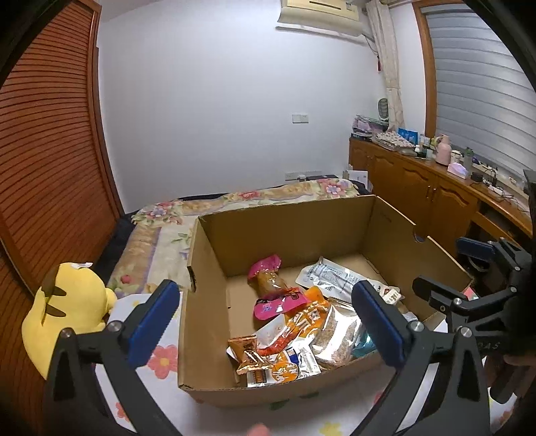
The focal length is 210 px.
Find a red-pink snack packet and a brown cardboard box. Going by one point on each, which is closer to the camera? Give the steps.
Red-pink snack packet: at (265, 309), depth ≈ 25.6 cm
Brown cardboard box: at (360, 233), depth ≈ 35.9 cm
Compare the depths: 25.6 < 35.9
Closer to the camera: red-pink snack packet
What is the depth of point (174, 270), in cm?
70.1
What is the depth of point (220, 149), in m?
1.806
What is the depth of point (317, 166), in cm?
211.0
